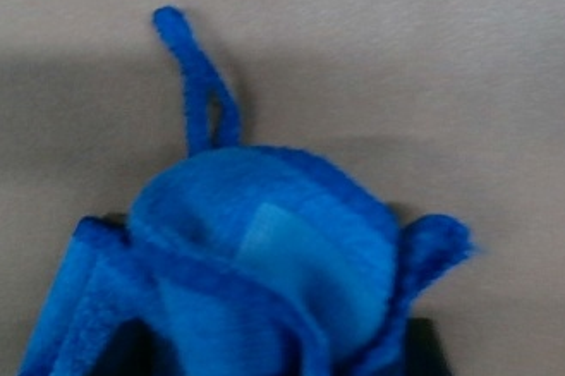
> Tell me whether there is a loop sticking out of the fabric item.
Yes, a thin loop sticks out from its top.
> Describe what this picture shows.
A crumpled blue cloth with a hanging loop lies on a plain greyish-beige surface, with dark shapes at the bottom edge.
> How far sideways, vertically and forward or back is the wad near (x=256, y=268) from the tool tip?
Left 0.2 centimetres, up 3.2 centimetres, back 3.1 centimetres
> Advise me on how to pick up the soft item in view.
Pinch a raised fold gently.
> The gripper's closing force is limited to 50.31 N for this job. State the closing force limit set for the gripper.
The closing force limit is 50.31 N.
